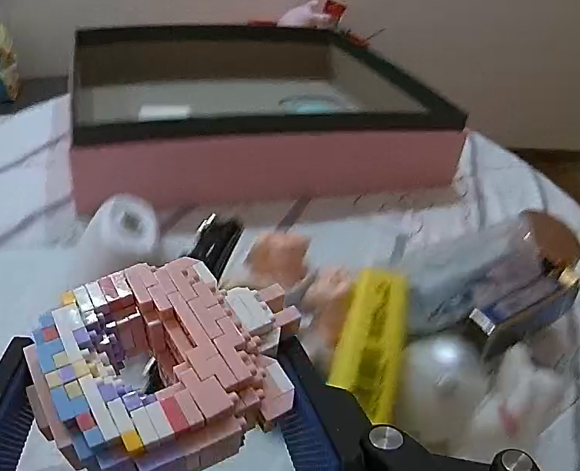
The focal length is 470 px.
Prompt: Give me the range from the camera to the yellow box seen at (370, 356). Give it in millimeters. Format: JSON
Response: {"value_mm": 164}

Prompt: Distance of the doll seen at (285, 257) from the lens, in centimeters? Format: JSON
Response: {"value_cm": 18.5}

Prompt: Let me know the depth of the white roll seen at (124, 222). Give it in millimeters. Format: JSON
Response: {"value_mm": 181}

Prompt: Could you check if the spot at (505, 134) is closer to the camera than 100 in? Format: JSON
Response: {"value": true}

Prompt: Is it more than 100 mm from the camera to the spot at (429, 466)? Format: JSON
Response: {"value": false}

